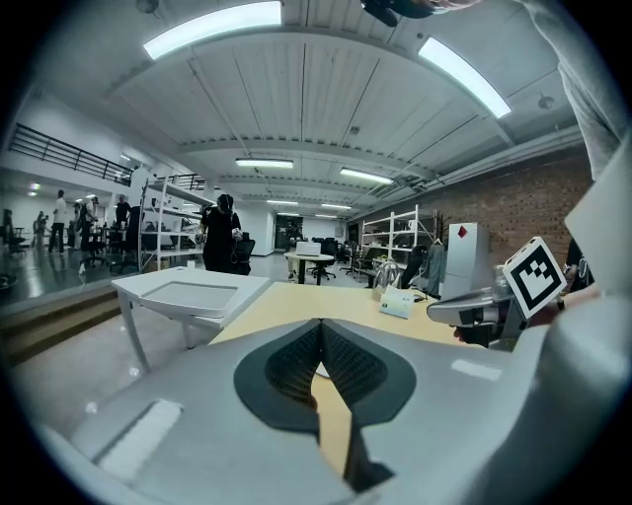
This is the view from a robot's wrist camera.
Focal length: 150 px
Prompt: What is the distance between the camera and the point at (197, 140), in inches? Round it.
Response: 81

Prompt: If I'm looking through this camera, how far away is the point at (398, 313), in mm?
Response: 559

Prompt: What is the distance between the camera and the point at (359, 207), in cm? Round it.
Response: 523

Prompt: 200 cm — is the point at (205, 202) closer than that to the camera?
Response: no

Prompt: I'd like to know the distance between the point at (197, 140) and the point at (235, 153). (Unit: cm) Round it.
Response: 85

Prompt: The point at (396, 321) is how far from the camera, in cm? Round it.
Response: 53

